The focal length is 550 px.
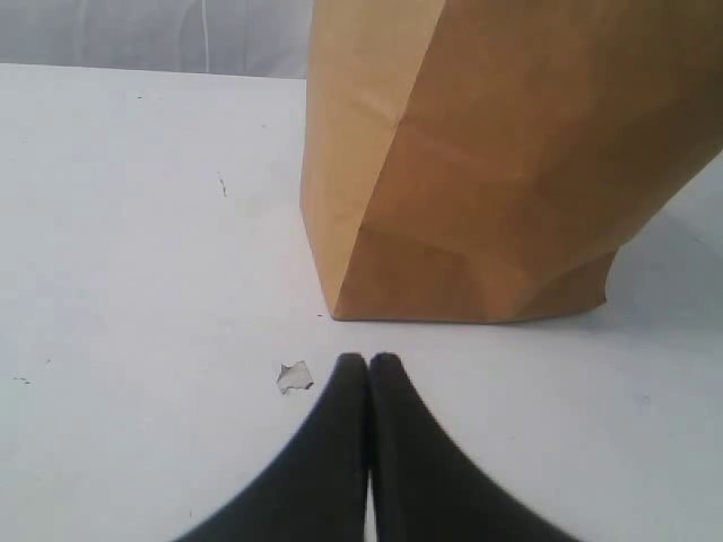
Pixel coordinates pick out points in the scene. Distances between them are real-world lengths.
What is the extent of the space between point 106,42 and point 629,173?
0.599 meters

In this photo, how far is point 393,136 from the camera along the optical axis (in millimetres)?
260

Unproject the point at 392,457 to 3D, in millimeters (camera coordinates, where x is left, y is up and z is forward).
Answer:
(-5, -29, 78)

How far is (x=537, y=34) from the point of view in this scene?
0.223m

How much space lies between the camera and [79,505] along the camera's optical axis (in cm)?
23.3

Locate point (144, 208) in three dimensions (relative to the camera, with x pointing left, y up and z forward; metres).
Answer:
(0.161, 0.028, 0.419)

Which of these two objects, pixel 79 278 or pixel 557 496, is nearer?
pixel 557 496

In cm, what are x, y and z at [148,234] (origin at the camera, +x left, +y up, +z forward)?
(14.9, 0.8, 39.4)

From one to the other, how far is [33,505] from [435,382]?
0.205 m

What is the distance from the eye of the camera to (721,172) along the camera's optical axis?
28.56 inches

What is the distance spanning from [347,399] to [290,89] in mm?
631

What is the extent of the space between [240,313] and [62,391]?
0.103 meters

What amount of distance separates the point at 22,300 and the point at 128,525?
0.158 meters

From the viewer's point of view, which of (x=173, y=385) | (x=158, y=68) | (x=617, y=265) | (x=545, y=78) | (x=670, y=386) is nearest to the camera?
(x=545, y=78)

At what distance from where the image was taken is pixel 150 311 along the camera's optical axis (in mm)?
333

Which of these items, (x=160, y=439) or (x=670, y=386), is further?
(x=670, y=386)

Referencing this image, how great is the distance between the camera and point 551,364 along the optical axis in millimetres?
360

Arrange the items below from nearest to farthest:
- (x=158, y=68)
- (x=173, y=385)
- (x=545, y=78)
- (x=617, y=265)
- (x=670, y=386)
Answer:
(x=545, y=78) → (x=173, y=385) → (x=670, y=386) → (x=617, y=265) → (x=158, y=68)

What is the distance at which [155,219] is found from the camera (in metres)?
0.409

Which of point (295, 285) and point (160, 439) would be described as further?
point (295, 285)

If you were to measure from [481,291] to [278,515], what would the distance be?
11.80 inches

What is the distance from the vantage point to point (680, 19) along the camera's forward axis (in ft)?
0.738

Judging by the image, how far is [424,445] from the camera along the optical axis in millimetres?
81
